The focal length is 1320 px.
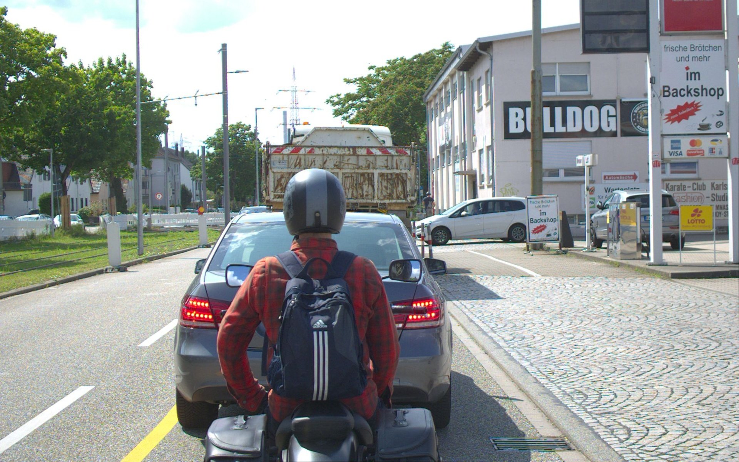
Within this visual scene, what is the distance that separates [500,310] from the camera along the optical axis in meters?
18.4

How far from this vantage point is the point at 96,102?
2889 inches

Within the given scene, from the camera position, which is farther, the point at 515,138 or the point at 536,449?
the point at 515,138

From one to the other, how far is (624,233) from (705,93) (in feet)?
30.4

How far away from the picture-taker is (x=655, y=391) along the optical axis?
34.1 feet

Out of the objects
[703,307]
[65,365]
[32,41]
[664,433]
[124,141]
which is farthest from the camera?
[124,141]

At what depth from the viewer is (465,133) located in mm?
68023

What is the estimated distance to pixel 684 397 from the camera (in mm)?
10012

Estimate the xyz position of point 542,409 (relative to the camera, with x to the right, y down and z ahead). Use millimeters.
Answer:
(1327, 1377, 9971)

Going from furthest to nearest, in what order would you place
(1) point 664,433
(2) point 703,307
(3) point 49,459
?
1. (2) point 703,307
2. (1) point 664,433
3. (3) point 49,459

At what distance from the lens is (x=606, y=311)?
17.4 meters

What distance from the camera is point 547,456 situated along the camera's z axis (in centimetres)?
820

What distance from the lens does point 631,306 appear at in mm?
17761

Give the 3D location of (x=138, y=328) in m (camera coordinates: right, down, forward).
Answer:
(-2.78, 1.23, 16.08)

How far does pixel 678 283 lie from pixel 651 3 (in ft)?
20.2

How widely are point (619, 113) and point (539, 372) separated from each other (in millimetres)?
39062

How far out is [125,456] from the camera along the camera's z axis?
8079mm

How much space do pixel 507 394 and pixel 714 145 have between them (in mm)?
16033

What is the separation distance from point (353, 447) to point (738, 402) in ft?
18.4

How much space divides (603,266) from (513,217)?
63.6ft

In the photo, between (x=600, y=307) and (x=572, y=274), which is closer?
(x=600, y=307)

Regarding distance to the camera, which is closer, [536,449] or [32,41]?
[536,449]

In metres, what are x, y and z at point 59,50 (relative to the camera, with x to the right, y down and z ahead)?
(-13.84, -7.85, 59.29)
